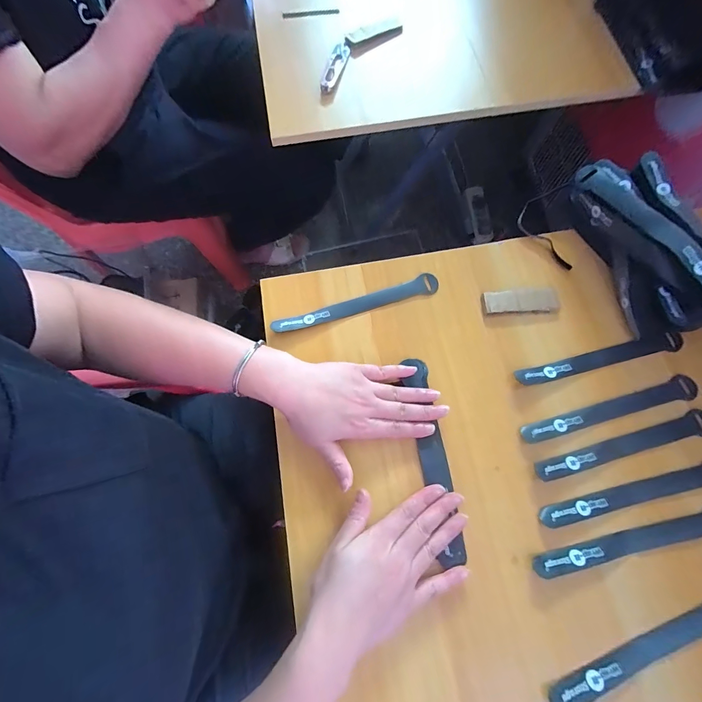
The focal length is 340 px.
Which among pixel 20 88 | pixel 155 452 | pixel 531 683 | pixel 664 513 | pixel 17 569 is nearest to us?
pixel 17 569

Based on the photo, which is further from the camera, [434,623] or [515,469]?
[515,469]

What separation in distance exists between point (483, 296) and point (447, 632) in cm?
33.6

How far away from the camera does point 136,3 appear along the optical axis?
16.59 inches

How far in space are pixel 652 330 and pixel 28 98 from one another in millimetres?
795

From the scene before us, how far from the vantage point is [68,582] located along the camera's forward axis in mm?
168

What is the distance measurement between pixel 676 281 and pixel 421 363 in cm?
28.6

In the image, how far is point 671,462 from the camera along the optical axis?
355 millimetres

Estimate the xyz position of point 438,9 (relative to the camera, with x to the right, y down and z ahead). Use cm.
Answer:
(17.9, -70.4, 70.1)

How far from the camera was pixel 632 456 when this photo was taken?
0.355m

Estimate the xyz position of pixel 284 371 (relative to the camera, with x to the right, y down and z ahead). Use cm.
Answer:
(-6.1, 1.9, 31.6)

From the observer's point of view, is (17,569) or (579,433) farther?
(579,433)

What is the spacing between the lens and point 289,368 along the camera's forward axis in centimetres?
31.9

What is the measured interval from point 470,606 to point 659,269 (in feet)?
1.314

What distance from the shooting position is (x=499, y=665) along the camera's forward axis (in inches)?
11.37

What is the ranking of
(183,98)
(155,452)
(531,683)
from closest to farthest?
(155,452), (531,683), (183,98)

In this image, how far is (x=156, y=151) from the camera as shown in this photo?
56.0 centimetres

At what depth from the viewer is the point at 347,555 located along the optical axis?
289 mm

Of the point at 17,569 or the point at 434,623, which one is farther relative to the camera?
the point at 434,623

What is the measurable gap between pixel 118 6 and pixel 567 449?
0.736 metres

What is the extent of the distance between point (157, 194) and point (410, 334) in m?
0.514

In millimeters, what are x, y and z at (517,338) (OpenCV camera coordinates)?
(189, -15, 389)

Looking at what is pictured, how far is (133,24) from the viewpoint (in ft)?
1.391
